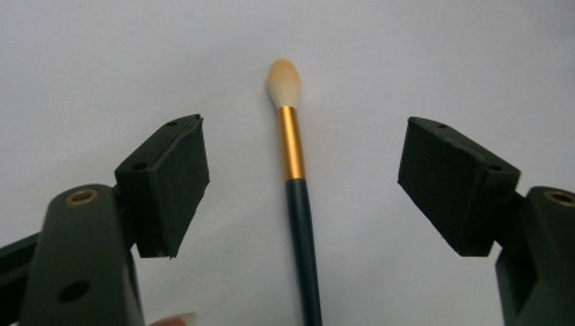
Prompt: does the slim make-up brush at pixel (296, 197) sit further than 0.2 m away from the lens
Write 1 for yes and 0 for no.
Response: 0

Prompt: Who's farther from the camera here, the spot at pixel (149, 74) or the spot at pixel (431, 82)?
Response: spot at pixel (431, 82)

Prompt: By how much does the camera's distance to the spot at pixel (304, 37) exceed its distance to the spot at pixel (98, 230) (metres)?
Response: 0.156

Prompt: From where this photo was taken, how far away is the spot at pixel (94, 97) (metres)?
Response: 0.179

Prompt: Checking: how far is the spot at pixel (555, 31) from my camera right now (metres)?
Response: 0.264

